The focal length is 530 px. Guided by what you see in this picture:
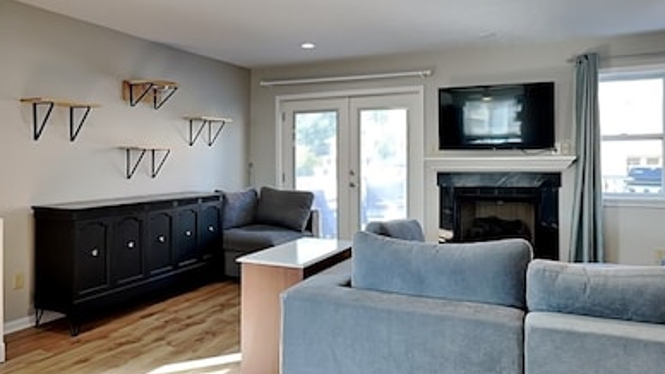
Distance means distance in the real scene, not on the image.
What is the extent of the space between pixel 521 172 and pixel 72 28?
4.10 meters

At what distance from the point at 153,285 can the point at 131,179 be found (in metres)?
1.03

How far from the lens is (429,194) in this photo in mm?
5531

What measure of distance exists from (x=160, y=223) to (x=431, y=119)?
290cm

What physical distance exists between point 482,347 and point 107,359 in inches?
93.5

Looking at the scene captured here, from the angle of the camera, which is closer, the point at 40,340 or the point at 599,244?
the point at 40,340

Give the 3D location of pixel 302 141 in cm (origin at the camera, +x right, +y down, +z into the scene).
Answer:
(-35, -53, 626)

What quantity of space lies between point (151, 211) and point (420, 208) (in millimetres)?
2729

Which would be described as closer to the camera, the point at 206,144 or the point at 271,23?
the point at 271,23

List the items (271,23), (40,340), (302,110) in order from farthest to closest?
(302,110), (271,23), (40,340)

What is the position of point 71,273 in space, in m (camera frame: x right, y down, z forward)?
(-1.78, 0.59, 3.62)

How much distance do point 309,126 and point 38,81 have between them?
2.98 meters

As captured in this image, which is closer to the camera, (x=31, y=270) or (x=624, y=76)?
(x=31, y=270)

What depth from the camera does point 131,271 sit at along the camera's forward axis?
406 cm

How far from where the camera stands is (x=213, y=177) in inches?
229

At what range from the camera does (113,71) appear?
4.52 metres

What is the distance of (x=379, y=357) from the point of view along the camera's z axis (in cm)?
201

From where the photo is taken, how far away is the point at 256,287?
2.67m

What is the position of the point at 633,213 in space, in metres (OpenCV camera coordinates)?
(2.74, 0.24, 4.73)

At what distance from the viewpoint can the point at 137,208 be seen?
4118mm

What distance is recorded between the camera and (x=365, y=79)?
5.74m

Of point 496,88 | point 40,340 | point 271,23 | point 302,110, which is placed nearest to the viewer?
point 40,340

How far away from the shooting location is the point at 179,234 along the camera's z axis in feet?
15.0
